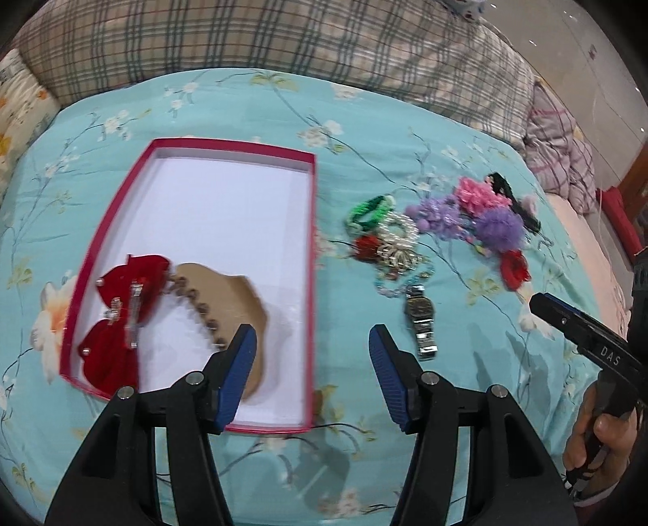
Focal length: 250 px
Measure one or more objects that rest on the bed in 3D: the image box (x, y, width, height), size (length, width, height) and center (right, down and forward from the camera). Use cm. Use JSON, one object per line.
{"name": "silver wristwatch", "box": [405, 284, 32, 76], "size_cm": [7.5, 2.7, 1.9], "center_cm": [9.5, 5.7, 23.0]}
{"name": "pearl bracelet", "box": [376, 212, 43, 38], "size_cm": [5.7, 4.7, 1.7], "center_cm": [8.6, -3.7, 28.1]}

